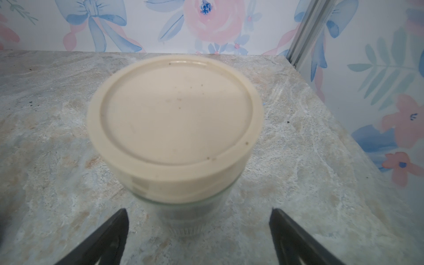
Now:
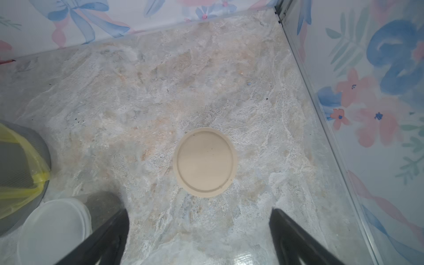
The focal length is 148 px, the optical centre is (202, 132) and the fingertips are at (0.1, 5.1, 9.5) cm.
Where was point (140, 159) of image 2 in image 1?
[83, 164]
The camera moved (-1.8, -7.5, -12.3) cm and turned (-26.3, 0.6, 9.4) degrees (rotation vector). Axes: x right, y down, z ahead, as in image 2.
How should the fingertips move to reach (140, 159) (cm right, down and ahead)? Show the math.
In image 1: (83, 164)
Lens distortion: small
Corrected for the turn = (83, 164) rotated by (26.3, -0.6, -9.4) degrees = (84, 114)
Disparity in x = 84 - 140 = -56 px
Pixels from centre = 84 - 202 = -118 px
Depth = (focal length × move right - pixels from centre × move ahead) / disparity = (148 × (-1.8) - (-118) × (-12.3)) / (-56) = (-266.4 - 1451.4) / (-56) = -1717.8 / (-56) = 30.7 cm
Right of the camera ≈ -13.0 cm
Down from the camera ≈ 5.1 cm
From the fingertips = (right, down, depth) - fingertips = (-13.0, 5.1, 30.7) - (0.1, 5.1, 9.5) = (-13.1, 0.0, 21.2) cm
Would closing now pinch that exact spot? no
